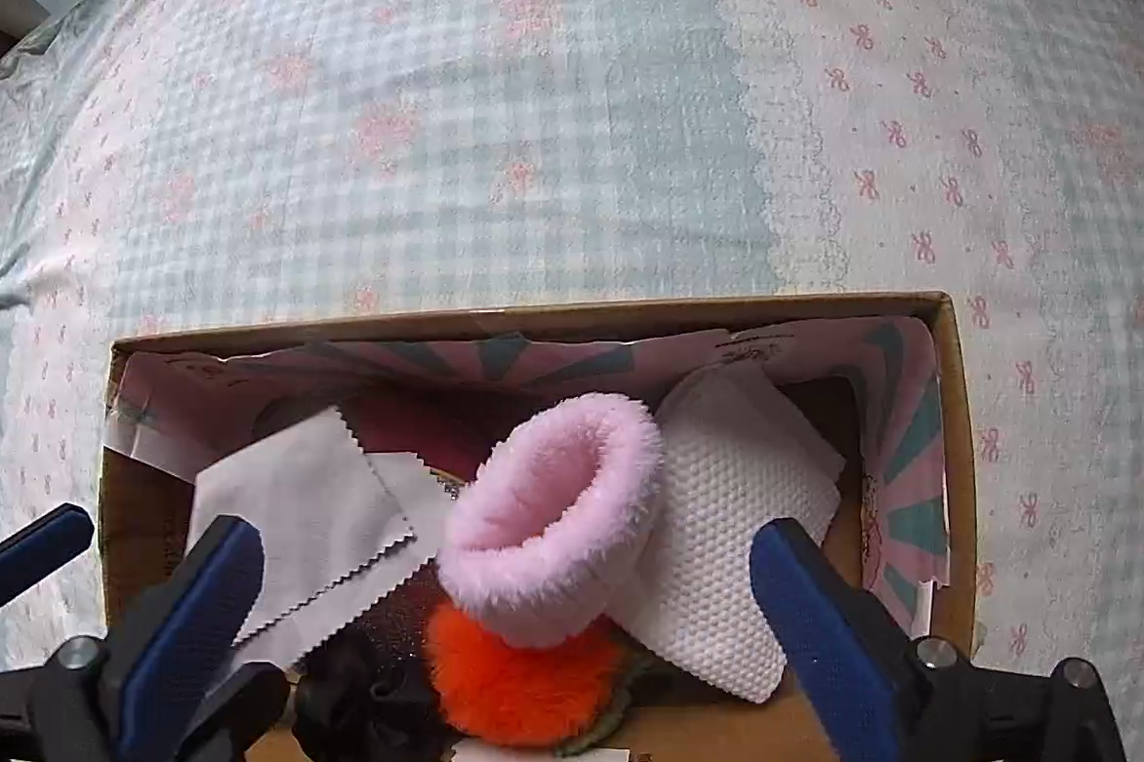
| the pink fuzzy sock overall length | 0.081 m |
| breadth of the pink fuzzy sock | 0.054 m |
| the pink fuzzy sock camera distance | 0.178 m |
